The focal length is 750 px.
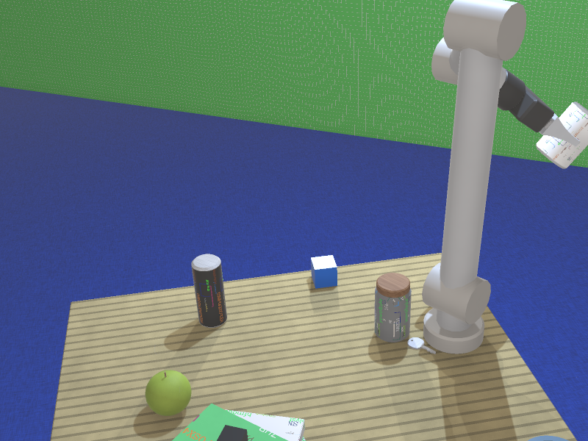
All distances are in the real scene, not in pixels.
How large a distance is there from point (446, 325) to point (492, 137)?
35.0cm

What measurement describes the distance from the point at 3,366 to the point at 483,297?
1974mm

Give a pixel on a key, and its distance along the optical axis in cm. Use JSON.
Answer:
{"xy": [418, 345], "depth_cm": 131.7}

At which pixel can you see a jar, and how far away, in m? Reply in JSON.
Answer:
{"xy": [392, 307], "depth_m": 1.286}

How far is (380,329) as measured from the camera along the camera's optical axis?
1.323m

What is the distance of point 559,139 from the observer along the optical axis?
1.404 metres

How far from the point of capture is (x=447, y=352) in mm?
1295

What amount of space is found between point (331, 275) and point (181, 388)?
1.382 feet

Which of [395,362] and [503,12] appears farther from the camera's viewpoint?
[395,362]

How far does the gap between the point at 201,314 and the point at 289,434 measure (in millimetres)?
438

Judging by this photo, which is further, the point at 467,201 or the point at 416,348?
the point at 416,348

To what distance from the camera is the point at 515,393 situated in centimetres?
120.8

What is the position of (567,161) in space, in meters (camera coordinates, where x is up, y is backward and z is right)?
(0.112, -1.417, 0.518)

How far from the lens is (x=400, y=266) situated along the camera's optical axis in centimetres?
153.9

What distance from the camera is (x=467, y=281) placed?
1.247 meters

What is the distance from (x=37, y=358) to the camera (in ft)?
8.819

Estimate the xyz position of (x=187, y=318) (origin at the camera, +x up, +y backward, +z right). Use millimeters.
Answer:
(-186, -1419, -201)

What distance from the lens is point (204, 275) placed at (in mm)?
1328

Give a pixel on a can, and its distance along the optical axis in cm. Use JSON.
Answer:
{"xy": [562, 148], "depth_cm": 140.4}

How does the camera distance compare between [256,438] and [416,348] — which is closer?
[256,438]
